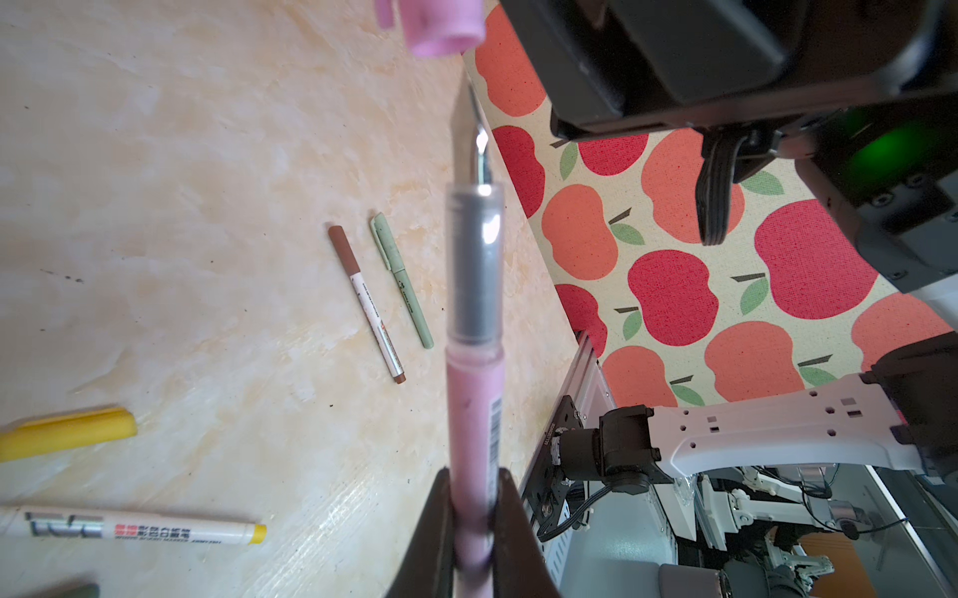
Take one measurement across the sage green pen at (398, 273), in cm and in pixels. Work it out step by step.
True size ≈ 13.6 cm
Edges: (375, 217), (430, 348)
Size in pixels = √((430 − 375)² + (348 − 217)²) = 142 px
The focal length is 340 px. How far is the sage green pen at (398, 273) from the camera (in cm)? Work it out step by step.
Distance from the camera = focal length × true size / size in pixels = 340 × 13.6 / 142 = 32.6 cm
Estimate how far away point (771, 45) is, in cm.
6.2
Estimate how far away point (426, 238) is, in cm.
39.9
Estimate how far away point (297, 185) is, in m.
0.282
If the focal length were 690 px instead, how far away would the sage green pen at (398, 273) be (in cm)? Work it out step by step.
Distance from the camera = focal length × true size / size in pixels = 690 × 13.6 / 142 = 66.1 cm
